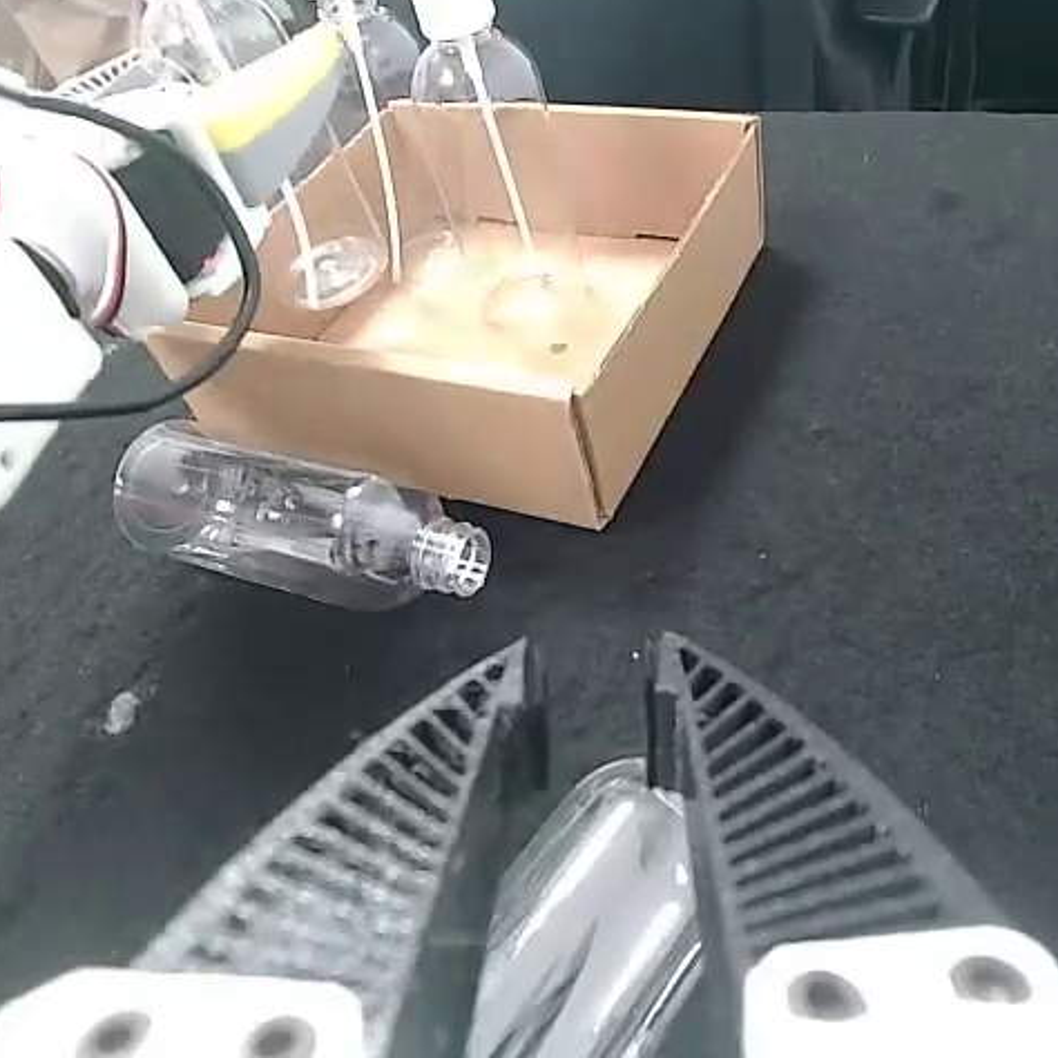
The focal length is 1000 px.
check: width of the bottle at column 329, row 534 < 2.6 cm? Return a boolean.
False
